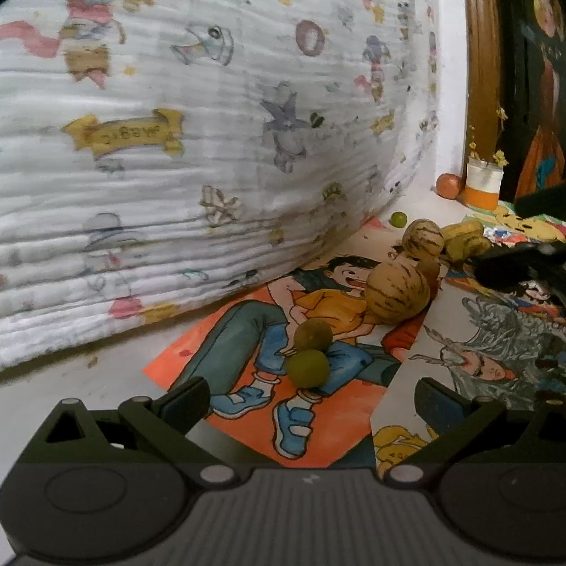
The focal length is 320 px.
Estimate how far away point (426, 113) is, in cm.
46.3
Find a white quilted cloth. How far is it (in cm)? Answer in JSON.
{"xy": [157, 158], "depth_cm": 15.8}
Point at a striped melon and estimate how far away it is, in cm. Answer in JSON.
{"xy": [396, 293], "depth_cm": 24.1}
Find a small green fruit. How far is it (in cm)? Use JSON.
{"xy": [307, 368], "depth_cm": 20.1}
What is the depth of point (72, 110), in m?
0.105
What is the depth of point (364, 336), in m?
0.256
